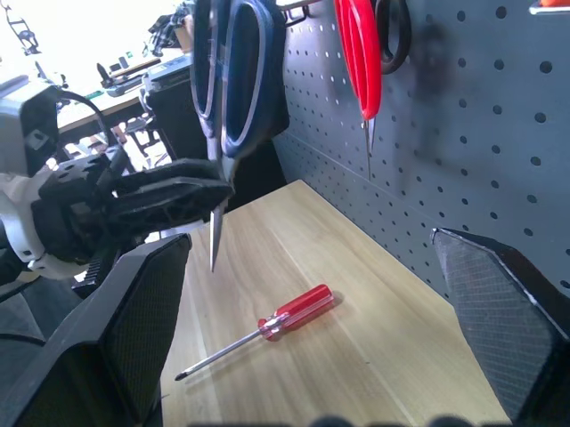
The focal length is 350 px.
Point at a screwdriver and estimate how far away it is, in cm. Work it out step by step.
Pixel: (289, 316)
Opposite edges: (180, 380), (331, 292)
Span in pixels = √((331 − 180)² + (380 − 292)²) = 175 px
Real span ≈ 18.4 cm
Depth = focal length × real span / span in pixels = 350 × 18.4 / 175 = 36.8 cm
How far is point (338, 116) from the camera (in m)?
0.382
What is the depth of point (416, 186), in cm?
30.2
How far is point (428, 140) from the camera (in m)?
0.259
